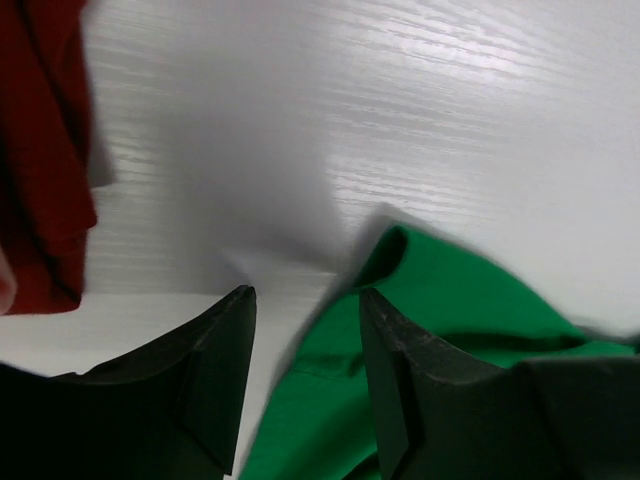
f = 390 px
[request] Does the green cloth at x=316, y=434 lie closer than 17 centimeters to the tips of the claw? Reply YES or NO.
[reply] YES
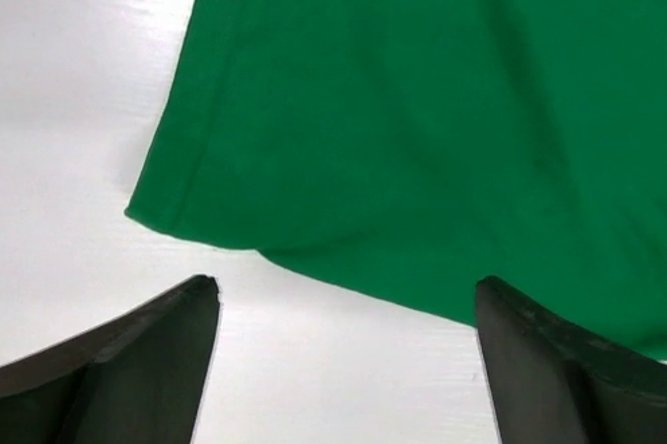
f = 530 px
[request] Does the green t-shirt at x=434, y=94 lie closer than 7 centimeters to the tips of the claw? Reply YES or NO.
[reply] NO
